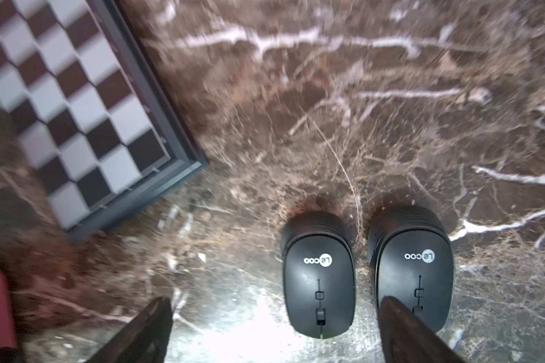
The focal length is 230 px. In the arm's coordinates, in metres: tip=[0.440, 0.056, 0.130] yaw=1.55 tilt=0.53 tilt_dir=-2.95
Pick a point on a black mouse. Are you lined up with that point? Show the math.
Black mouse: pixel (318, 262)
Where the gripper would land: (287, 250)
Gap right in the image ≈ 0.024 m
Gap up in the image ≈ -0.006 m
Image right, in the arm's axes = (cos(yaw), sin(yaw)) = (cos(1.55), sin(1.55)) = (0.021, 1.000)
Image up, in the arm's axes = (-sin(yaw), cos(yaw)) = (-1.000, 0.021)
Move = gap right × image right + gap up × image up = 0.024 × (0.021, 1.000) + (-0.006) × (-1.000, 0.021) = (0.007, 0.024) m
Goal = tip + move = (0.440, 0.056) + (0.007, 0.024) = (0.447, 0.080) m
Distance to move = √(0.007² + 0.024²) = 0.025 m
Lined up (within 0.02 m)? 0.025 ≥ 0.02, so no
